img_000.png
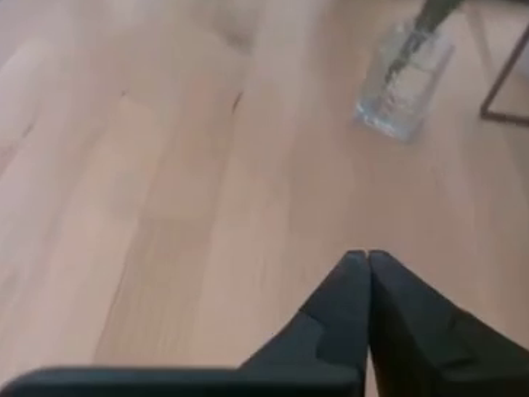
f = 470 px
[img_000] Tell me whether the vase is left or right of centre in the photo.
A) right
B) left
A)
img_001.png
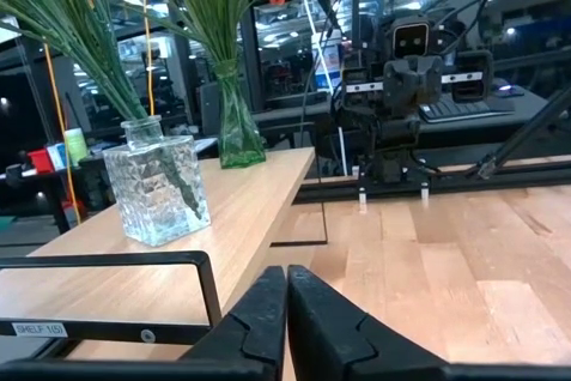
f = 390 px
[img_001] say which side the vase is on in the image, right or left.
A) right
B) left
B)
